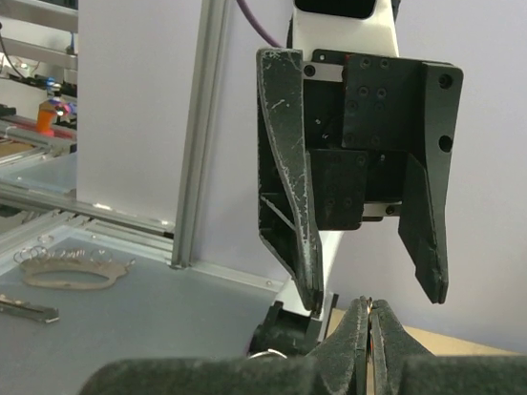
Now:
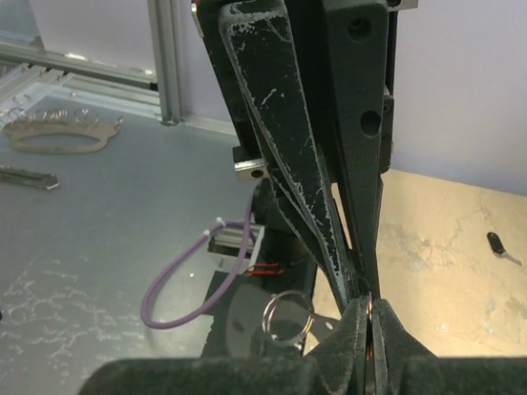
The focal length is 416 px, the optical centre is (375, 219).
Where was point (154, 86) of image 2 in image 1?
[168, 234]
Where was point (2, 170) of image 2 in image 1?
[7, 302]
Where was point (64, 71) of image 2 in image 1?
[90, 217]
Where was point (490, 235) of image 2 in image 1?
hidden
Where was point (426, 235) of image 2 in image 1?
hidden
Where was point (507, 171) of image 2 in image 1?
[499, 327]
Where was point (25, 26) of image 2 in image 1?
[64, 180]
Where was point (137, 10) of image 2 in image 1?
[169, 171]
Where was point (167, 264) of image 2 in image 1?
out of view
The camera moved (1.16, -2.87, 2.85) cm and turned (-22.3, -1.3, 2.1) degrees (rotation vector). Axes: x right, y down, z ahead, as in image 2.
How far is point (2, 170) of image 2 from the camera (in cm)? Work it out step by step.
In image 1: (7, 302)
Lens distortion: too large to triangulate
Depth by eye: about 57.1 cm
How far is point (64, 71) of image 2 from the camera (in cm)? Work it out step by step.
In image 1: (90, 217)
Lens distortion: too large to triangulate
Depth by eye: about 81.1 cm
